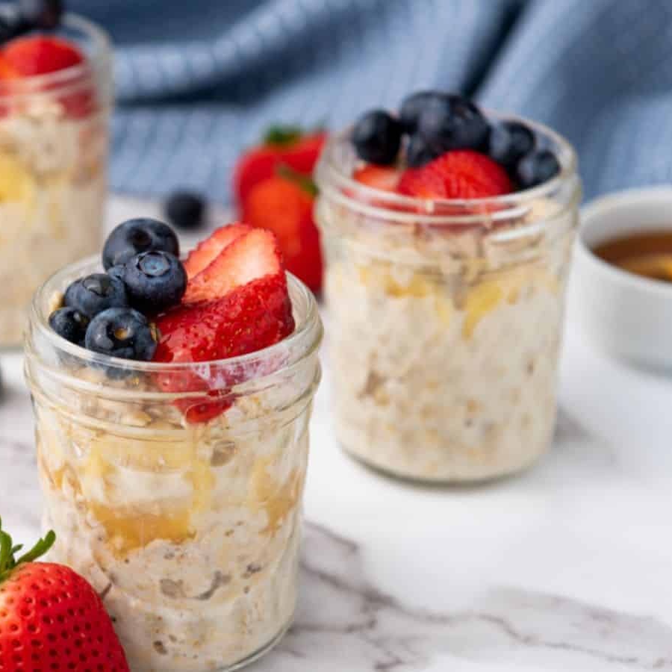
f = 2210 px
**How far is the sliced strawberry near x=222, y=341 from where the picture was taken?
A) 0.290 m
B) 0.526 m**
B)

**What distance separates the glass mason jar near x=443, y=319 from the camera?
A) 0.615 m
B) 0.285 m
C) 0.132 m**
A)

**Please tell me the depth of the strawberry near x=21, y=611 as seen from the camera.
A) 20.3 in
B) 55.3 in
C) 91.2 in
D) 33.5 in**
A)

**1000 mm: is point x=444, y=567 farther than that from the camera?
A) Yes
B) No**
B)

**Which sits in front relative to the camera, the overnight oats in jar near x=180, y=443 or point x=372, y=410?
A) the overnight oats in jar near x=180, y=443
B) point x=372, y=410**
A)

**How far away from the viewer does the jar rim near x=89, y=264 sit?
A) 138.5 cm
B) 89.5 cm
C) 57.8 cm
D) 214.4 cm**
C)

